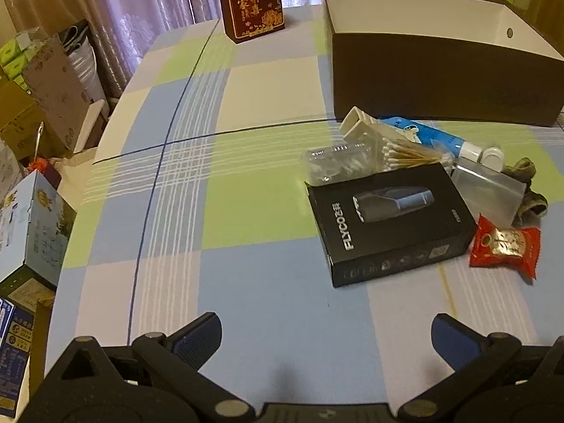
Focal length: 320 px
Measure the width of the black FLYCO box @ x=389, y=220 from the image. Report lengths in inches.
About 3 inches
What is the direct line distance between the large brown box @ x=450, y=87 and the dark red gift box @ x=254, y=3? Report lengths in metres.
About 0.38 metres
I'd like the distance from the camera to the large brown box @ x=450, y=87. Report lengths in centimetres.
About 36 centimetres
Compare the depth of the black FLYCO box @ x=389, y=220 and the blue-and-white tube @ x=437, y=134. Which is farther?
The blue-and-white tube
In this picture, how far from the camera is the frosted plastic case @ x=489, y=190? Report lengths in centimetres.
About 29 centimetres
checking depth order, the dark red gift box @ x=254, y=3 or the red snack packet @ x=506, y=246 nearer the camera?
The red snack packet
